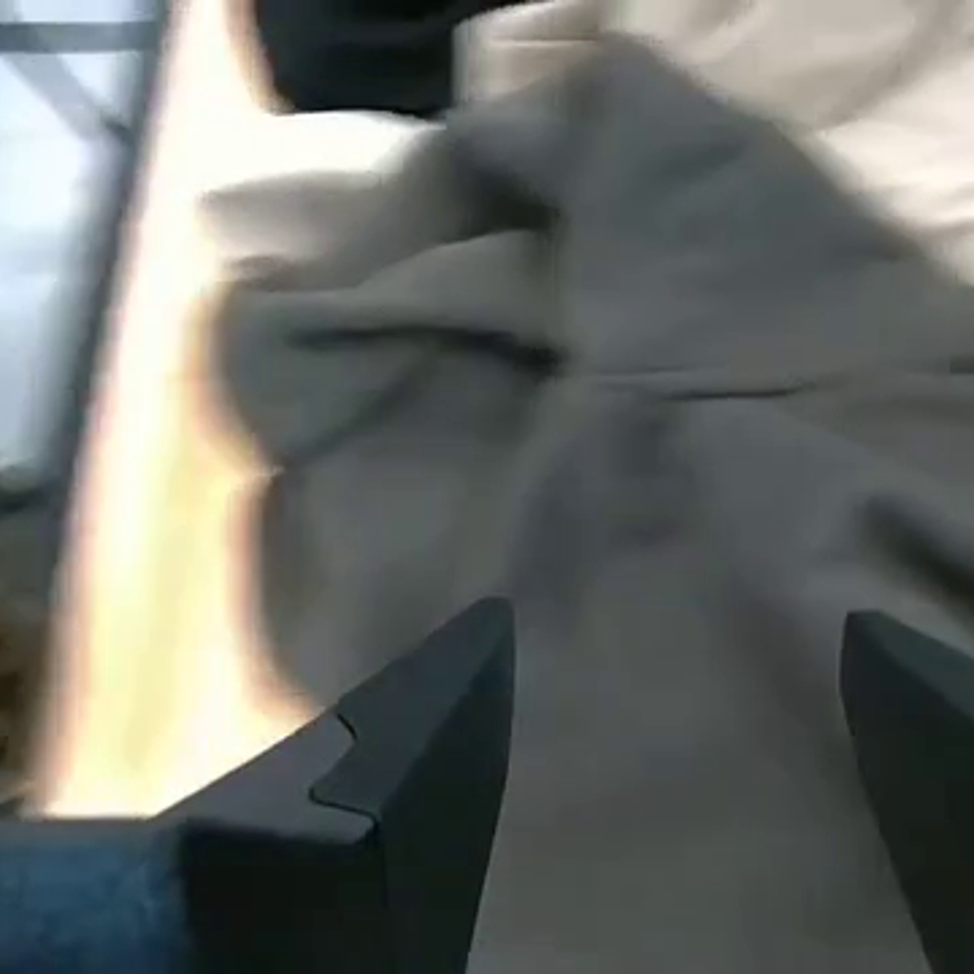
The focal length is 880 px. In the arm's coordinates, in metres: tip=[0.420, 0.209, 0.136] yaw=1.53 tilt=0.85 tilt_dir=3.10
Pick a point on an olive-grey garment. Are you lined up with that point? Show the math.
Olive-grey garment: at (601, 464)
Spot straight below the gripper: (644, 802)
Gap right in the picture ≈ -0.010 m
Gap up in the picture ≈ 0.070 m
Picture right, in the arm's axes = (cos(yaw), sin(yaw)) = (cos(1.53), sin(1.53)) = (0.041, 0.999)
Picture up, in the arm's axes = (-sin(yaw), cos(yaw)) = (-0.999, 0.041)
Move = gap right × picture right + gap up × picture up = -0.010 × (0.041, 0.999) + 0.070 × (-0.999, 0.041) = (-0.070, -0.007) m
Goal = tip + move = (0.420, 0.209) + (-0.070, -0.007) = (0.350, 0.202) m
Length of the move = √((-0.070)² + (-0.007)²) = 0.070 m
Lined up (within 0.02 m)? 0.070 ≥ 0.02, so no
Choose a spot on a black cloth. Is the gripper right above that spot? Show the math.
Black cloth: at (361, 52)
Spot straight below the gripper: (644, 802)
Gap right in the picture ≈ -0.106 m
Gap up in the picture ≈ 0.283 m
Picture right, in the arm's axes = (cos(yaw), sin(yaw)) = (cos(1.53), sin(1.53)) = (0.041, 0.999)
Picture up, in the arm's axes = (-sin(yaw), cos(yaw)) = (-0.999, 0.041)
Move = gap right × picture right + gap up × picture up = -0.106 × (0.041, 0.999) + 0.283 × (-0.999, 0.041) = (-0.287, -0.094) m
Goal = tip + move = (0.420, 0.209) + (-0.287, -0.094) = (0.133, 0.115) m
Length of the move = √((-0.287)² + (-0.094)²) = 0.302 m
Lined up (within 0.02 m)? 0.302 ≥ 0.02, so no
